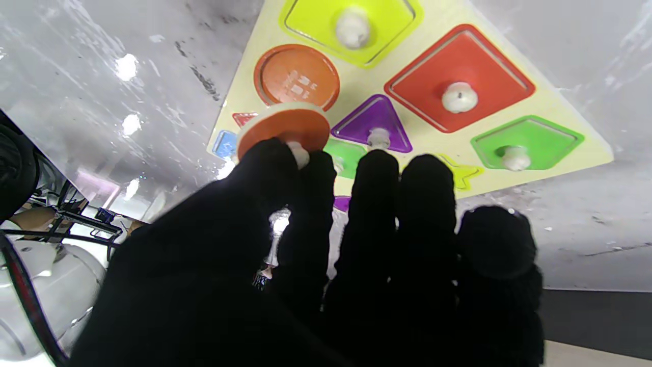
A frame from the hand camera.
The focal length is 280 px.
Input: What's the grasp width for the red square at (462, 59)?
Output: 45 mm
